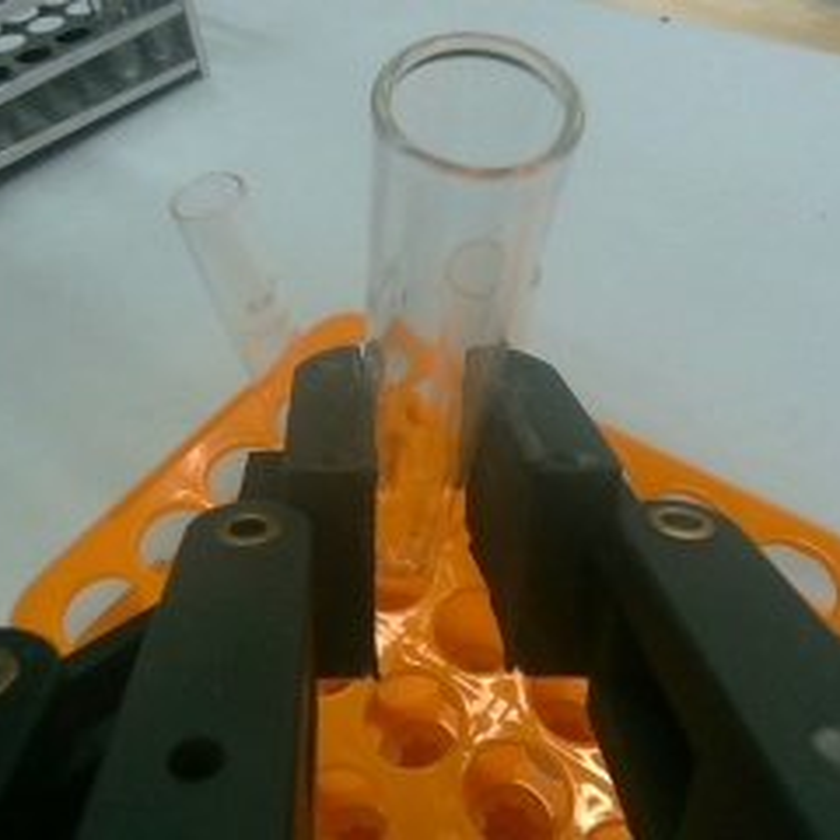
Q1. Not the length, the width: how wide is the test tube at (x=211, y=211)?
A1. 14 millimetres

